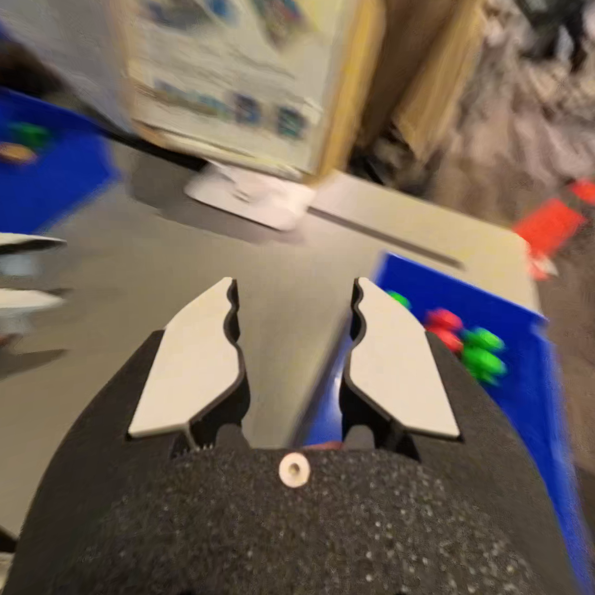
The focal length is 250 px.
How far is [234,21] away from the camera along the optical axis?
0.318m

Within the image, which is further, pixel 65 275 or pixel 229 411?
pixel 65 275

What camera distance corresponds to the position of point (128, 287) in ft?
1.283

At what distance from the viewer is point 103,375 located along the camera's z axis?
0.319 m

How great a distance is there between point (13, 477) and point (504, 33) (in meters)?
2.500

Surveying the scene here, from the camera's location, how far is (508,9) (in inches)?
51.52

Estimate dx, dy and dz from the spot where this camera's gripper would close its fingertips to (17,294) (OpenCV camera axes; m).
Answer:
(-0.280, 0.006, 0.106)

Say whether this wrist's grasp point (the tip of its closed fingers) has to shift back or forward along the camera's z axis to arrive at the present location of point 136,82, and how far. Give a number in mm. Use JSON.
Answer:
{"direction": "forward", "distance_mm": 225}

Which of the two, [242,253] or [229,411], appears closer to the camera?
[229,411]

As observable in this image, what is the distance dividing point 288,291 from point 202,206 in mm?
262

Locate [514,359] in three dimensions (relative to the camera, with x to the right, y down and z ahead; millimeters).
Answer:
(281, 80, 323)

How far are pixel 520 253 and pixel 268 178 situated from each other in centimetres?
56.6

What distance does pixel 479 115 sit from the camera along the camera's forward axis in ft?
5.738

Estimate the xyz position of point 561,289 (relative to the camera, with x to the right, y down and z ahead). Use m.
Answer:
(1.581, -0.047, 1.496)

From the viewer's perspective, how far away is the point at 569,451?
1013 millimetres

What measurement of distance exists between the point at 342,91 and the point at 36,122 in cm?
59.8

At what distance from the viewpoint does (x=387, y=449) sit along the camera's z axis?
67 millimetres

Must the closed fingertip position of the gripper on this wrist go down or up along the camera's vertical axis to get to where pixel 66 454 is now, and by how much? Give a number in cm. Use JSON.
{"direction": "down", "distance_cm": 4.4}

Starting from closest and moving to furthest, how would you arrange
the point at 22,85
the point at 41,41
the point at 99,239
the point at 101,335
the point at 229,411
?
the point at 229,411 → the point at 101,335 → the point at 99,239 → the point at 41,41 → the point at 22,85

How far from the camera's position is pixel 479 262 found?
0.503 metres

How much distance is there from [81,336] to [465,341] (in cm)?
52.4

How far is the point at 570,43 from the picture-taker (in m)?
3.593

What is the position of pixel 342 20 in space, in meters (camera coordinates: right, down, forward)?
(0.055, -0.335, 0.302)

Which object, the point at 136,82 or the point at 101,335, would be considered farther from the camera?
the point at 136,82

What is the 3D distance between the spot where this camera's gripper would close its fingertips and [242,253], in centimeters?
33.1

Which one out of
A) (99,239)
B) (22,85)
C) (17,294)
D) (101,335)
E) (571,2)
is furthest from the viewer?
(571,2)

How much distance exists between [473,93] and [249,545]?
2.389 metres
